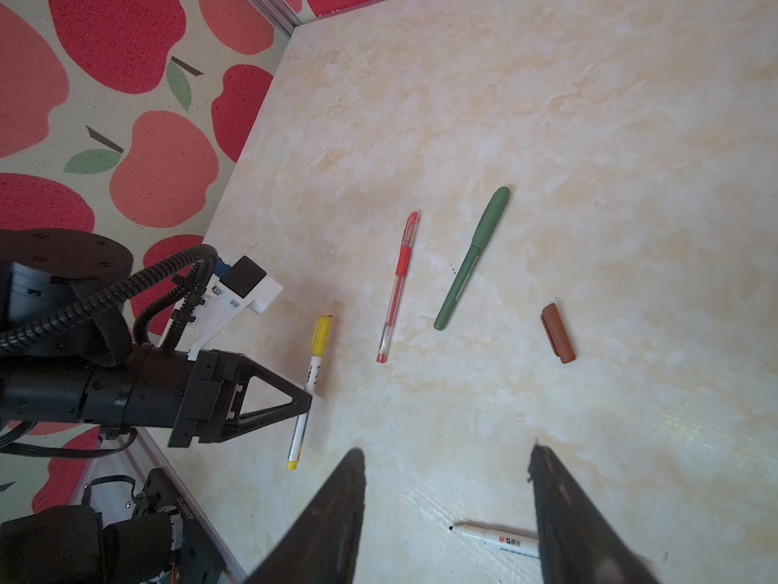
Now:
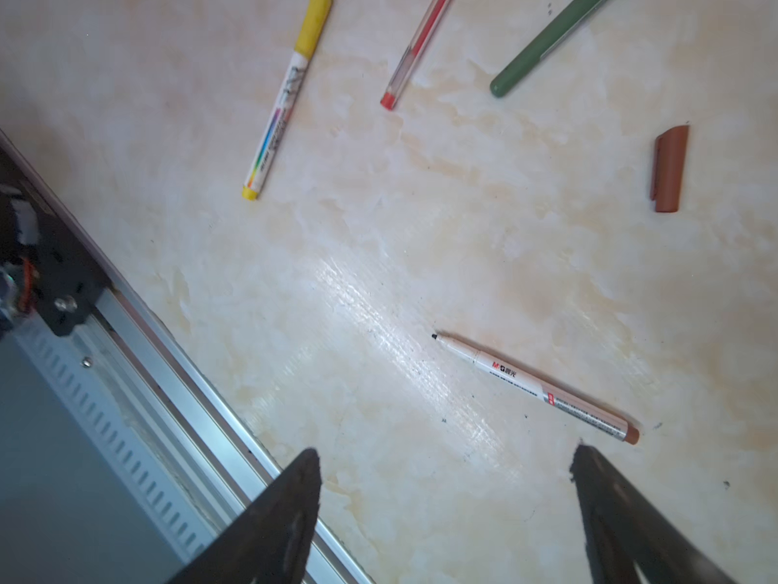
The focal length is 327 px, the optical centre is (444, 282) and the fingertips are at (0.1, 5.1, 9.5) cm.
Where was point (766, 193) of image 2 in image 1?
[630, 321]
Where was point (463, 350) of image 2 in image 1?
[474, 533]
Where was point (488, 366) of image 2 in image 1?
[497, 542]
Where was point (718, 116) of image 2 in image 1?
[572, 287]
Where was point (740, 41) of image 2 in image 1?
[562, 244]
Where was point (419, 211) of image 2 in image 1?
[416, 423]
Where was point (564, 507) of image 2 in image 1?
out of view
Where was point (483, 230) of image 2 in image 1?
[461, 421]
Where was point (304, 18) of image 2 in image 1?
[315, 336]
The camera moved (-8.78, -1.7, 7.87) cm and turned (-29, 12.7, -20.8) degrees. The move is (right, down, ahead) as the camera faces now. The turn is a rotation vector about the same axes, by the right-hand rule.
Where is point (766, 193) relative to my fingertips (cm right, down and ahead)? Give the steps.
In image 1: (630, 321)
Lens distortion: small
Corrected for the turn = (630, 321) rotated by (29, -12.7, 20.8) degrees = (552, 205)
Shift in x = 552 - 766 = -214 px
Pixels from centre = 552 - 444 = 108 px
Depth = (focal length * move right - pixels from centre * move ahead) / shift = (327 * (-8.78) - 108 * 7.87) / (-214) = (-2871.06 - 849.96) / (-214) = -3721.02 / (-214) = 17.4 cm
Right of the camera: about 17.2 cm
Down from the camera: about -4.4 cm
Offset = (right, down, depth) - fingertips = (17.2, -4.4, 17.4) - (0.1, 5.1, 9.5) = (17.1, -9.5, 7.9) cm
Would closing now pinch that exact spot? no
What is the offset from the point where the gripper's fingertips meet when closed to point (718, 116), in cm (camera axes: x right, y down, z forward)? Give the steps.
In image 1: (572, 287)
Lens distortion: small
Corrected for the turn = (572, 287) rotated by (29, -12.7, 20.8) degrees = (523, 153)
Shift in x = 523 - 718 = -195 px
Pixels from centre = 523 - 444 = 79 px
Depth = (focal length * move right - pixels from centre * move ahead) / shift = (327 * (-8.78) - 79 * 7.87) / (-195) = (-2871.06 - 621.73) / (-195) = -3492.79 / (-195) = 17.9 cm
Right of the camera: about 15.0 cm
Down from the camera: about -8.4 cm
Offset = (right, down, depth) - fingertips = (15.0, -8.4, 17.9) - (0.1, 5.1, 9.5) = (14.9, -13.5, 8.4) cm
Would closing now pinch that exact spot? no
